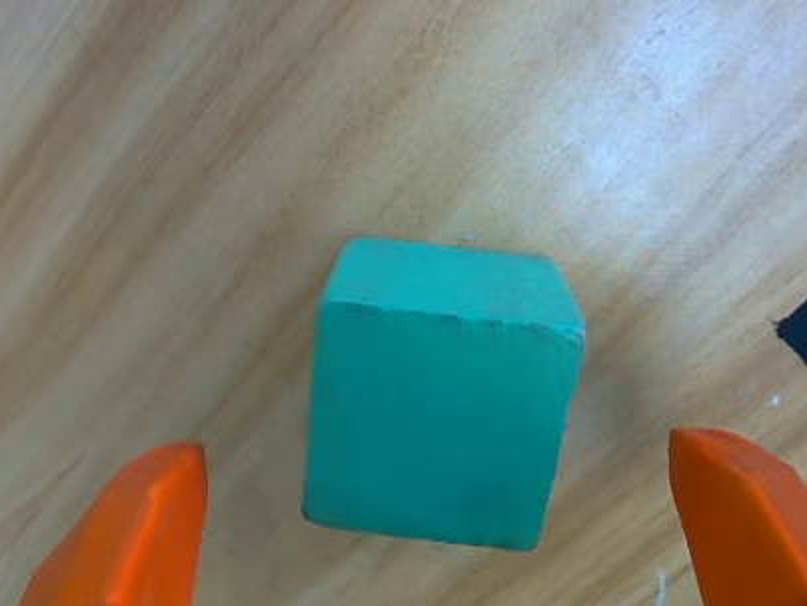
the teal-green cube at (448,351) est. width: 0.04 metres
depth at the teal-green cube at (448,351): 0.12 metres
